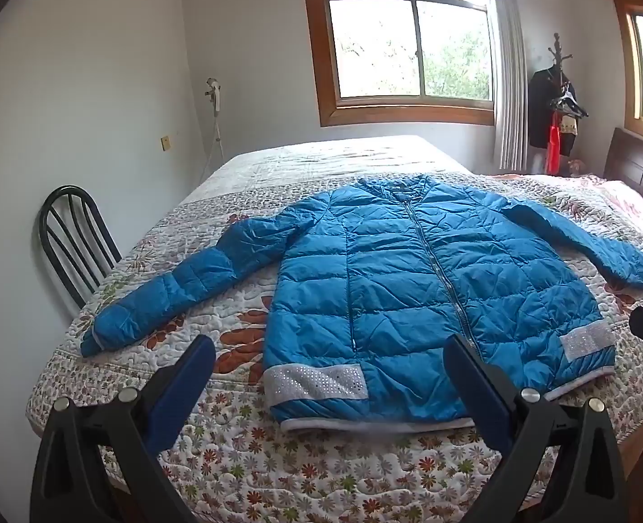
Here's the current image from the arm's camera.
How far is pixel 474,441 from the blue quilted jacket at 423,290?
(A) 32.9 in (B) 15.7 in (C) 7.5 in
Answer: (C)
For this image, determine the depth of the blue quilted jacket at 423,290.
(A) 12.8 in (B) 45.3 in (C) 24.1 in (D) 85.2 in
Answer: (A)
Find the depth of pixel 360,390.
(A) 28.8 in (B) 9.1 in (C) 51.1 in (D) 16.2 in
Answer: (B)
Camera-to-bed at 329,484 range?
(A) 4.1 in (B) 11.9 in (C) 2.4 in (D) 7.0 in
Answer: (D)
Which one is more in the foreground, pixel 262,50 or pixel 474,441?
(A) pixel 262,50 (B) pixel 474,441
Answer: (B)
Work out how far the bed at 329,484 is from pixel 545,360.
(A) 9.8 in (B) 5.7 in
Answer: (A)
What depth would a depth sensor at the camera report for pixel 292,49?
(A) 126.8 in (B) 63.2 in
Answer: (B)
